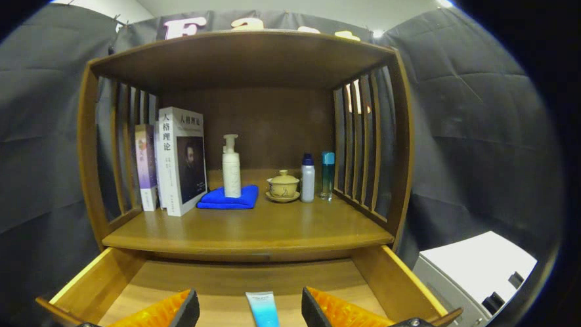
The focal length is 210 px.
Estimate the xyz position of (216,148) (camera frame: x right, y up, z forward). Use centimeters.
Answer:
(-21.4, 5.7, 60.6)

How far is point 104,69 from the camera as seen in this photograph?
9.88 inches

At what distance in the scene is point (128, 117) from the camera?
1.210ft

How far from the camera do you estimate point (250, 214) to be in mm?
439

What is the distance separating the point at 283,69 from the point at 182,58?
222mm

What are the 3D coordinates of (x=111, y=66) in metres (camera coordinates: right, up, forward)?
(-0.303, 0.234, 0.252)

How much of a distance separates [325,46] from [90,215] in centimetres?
51.6

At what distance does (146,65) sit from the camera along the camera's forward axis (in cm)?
30.6

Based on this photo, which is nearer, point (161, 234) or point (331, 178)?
point (161, 234)

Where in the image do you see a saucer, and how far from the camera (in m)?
(283, 199), 0.521 m

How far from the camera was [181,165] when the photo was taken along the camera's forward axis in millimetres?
420

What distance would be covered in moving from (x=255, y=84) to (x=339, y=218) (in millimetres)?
452

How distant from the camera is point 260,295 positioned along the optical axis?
0.29 m

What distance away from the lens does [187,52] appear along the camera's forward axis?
30.2cm

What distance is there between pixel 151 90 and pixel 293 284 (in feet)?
2.13

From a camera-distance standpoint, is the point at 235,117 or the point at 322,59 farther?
the point at 235,117

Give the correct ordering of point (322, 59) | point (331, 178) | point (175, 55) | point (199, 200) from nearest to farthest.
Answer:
1. point (175, 55)
2. point (322, 59)
3. point (199, 200)
4. point (331, 178)

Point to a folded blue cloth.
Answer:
(223, 202)

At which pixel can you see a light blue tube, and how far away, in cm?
(264,314), 23.5 cm

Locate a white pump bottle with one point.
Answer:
(231, 166)

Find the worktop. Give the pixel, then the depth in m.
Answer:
(248, 228), 0.364 m

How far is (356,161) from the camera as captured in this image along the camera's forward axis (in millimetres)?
510
